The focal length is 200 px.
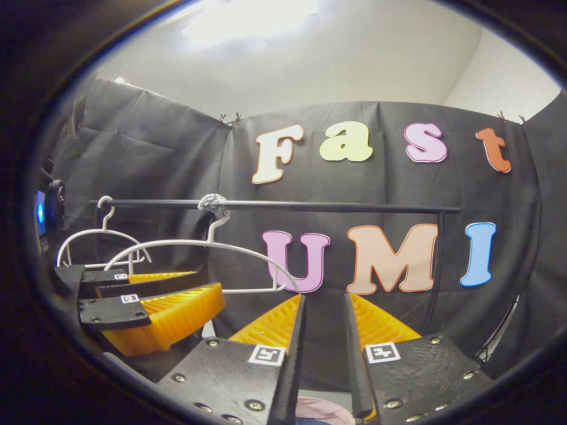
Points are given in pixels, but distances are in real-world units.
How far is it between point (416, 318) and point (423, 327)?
1.190 ft

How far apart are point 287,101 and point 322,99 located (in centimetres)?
24.4

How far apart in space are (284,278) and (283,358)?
768 millimetres

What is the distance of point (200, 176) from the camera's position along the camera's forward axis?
1.026 m

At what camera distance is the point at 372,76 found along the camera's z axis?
2.548 feet

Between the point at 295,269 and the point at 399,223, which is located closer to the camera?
the point at 399,223

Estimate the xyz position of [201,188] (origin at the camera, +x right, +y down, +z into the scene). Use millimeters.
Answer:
(-473, -152, 1016)

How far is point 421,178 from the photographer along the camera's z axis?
1.969 ft

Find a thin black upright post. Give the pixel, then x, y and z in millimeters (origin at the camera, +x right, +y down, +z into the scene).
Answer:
(440, 258), at (323, 112, 289)

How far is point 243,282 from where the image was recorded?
0.875m

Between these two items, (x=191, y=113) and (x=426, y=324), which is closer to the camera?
(x=426, y=324)

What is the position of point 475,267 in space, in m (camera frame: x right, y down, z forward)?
(0.690, 0.236, 0.400)

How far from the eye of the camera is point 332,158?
80.2cm

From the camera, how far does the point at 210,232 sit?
320 millimetres

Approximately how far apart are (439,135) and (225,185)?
45.74 inches

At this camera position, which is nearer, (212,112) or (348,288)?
(348,288)

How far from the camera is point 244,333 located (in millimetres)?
87

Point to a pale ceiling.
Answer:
[322,50]

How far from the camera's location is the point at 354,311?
10.4cm
